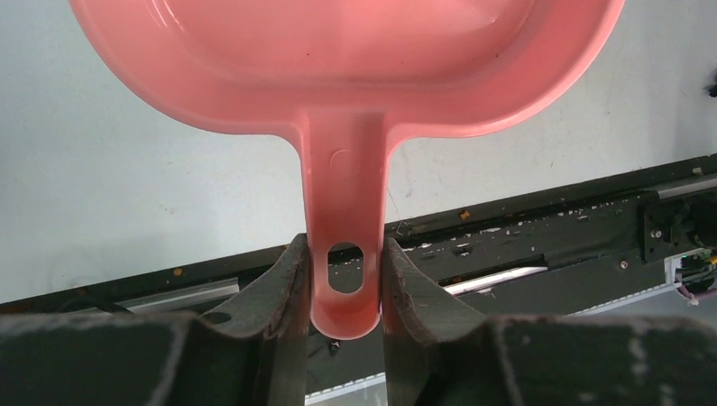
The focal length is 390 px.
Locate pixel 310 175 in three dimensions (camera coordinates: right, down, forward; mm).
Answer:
(-15, -9, 123)

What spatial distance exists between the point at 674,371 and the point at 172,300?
0.34 meters

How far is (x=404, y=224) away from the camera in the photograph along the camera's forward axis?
14.76 inches

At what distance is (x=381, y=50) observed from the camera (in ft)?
0.41

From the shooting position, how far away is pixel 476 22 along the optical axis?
12.1cm

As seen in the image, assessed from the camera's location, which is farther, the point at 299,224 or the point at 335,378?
the point at 335,378

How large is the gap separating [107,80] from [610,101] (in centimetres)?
48.8

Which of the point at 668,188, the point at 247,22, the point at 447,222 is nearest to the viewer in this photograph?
the point at 247,22

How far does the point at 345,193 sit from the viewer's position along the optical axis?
0.410 ft

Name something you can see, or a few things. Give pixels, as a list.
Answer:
- handle (344, 253)

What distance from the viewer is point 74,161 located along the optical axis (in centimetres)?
28.4

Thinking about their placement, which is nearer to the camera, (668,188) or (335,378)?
(335,378)

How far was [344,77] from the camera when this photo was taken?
0.425 ft

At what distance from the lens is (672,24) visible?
44.0 cm

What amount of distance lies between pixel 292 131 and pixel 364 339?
0.968 feet

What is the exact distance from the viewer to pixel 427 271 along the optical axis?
38.3 cm

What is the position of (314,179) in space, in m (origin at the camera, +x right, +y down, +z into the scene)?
(-0.014, -0.007, 0.124)

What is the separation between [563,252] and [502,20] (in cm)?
37.7
